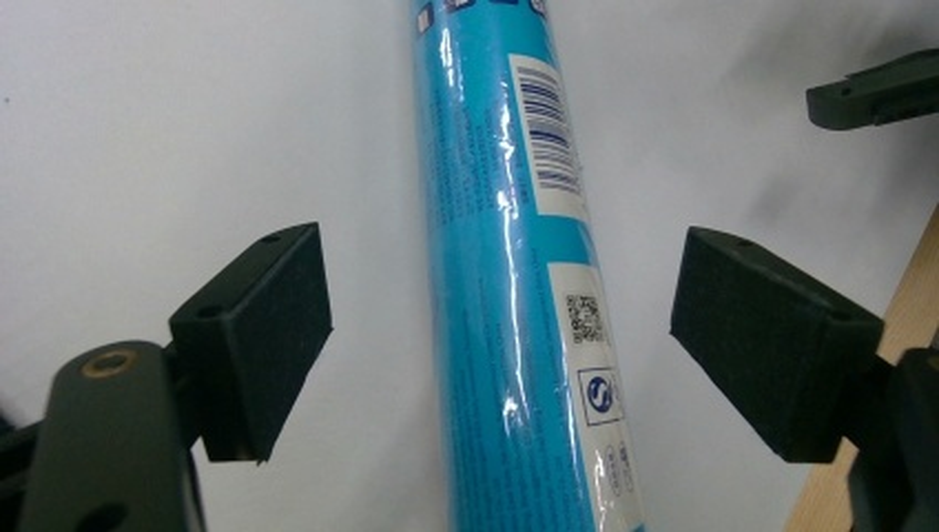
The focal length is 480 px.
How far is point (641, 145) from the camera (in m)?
0.22
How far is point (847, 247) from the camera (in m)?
0.21
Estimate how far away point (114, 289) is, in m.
0.19
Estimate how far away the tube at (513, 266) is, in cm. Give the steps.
Real size ≈ 5.1 cm
Opposite edges: (433, 273), (597, 260)
Size in the image = sqrt((597 - 433)^2 + (273 - 260)^2) = 165 px
Distance = focal length * real size / size in the image = 480 * 5.1 / 165 = 14.8 cm
